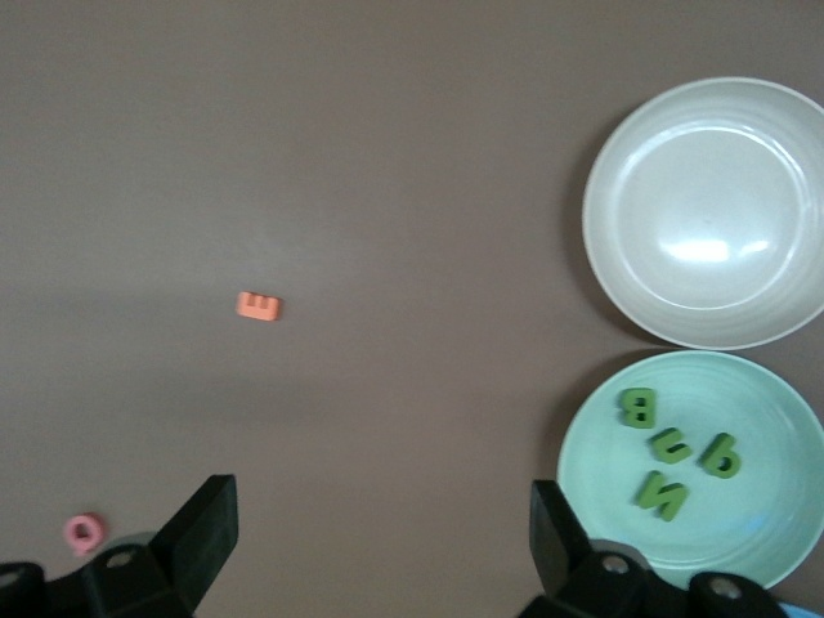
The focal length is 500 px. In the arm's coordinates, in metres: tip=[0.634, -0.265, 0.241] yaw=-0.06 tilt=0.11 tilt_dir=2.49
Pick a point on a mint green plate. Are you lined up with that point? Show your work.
Mint green plate: pixel (751, 524)
Spot straight below the gripper: (433, 381)
Error right in the image ≈ 0.248 m
Error up in the image ≈ -0.114 m
Image right, in the arm's axes = (cos(yaw), sin(yaw)) = (cos(-0.06), sin(-0.06)) = (0.998, -0.060)
Image up, in the arm's axes = (-sin(yaw), cos(yaw)) = (0.060, 0.998)
Move = error right · image right + error up · image up = 0.248 · (0.998, -0.060) + (-0.114) · (0.060, 0.998) = (0.241, -0.129) m
Goal = tip + move = (0.634, -0.265) + (0.241, -0.129) = (0.875, -0.394) m
Length of the move = √(0.241² + (-0.129)²) = 0.273 m
Lined up (within 0.02 m)? 0.273 ≥ 0.02, so no
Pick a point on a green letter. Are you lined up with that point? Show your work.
Green letter: pixel (671, 496)
Spot straight below the gripper: (433, 381)
Error right in the image ≈ 0.188 m
Error up in the image ≈ -0.092 m
Image right, in the arm's axes = (cos(yaw), sin(yaw)) = (cos(-0.06), sin(-0.06)) = (0.998, -0.060)
Image up, in the arm's axes = (-sin(yaw), cos(yaw)) = (0.060, 0.998)
Move = error right · image right + error up · image up = 0.188 · (0.998, -0.060) + (-0.092) · (0.060, 0.998) = (0.182, -0.103) m
Goal = tip + move = (0.634, -0.265) + (0.182, -0.103) = (0.816, -0.368) m
Length of the move = √(0.182² + (-0.103)²) = 0.209 m
Lined up (within 0.02 m)? 0.209 ≥ 0.02, so no
